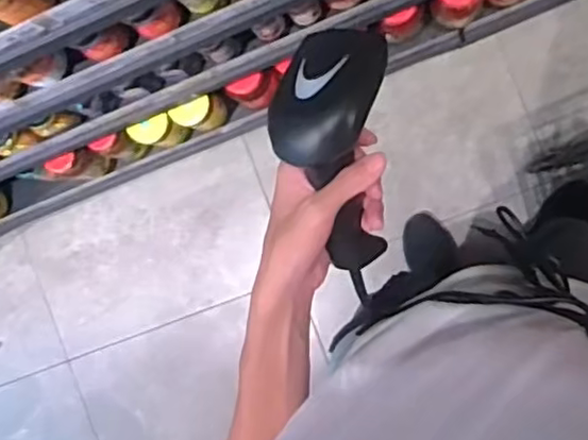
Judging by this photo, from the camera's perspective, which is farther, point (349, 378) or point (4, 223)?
point (4, 223)

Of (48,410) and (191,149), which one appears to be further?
(48,410)

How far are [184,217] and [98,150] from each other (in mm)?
316

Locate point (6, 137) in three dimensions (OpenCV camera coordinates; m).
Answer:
(-0.485, -0.139, 1.159)

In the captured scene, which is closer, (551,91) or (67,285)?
(551,91)

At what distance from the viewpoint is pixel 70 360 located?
1.66m

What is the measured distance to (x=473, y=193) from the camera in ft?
4.88

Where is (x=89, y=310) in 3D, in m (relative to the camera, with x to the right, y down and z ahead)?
(-0.496, 0.222, 1.650)

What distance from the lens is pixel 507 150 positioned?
1.47 m

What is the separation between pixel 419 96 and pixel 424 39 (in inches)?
7.12

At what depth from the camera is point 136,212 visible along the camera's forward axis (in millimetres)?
1597

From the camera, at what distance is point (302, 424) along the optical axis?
1.379 ft

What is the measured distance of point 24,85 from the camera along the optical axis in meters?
0.98

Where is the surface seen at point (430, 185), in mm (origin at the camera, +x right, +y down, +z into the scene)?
(309, -78, 1520)

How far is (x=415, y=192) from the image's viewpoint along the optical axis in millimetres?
1532

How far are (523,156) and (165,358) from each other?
951 millimetres

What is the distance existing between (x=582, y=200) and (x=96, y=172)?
3.427 ft

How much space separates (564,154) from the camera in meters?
1.36

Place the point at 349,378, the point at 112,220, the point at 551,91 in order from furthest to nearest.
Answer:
the point at 112,220
the point at 551,91
the point at 349,378

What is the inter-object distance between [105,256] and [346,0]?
869 mm

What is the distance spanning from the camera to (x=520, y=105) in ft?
4.79

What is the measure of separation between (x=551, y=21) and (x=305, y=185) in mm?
1187

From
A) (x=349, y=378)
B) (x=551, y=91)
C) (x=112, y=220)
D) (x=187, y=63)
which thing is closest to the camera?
(x=349, y=378)
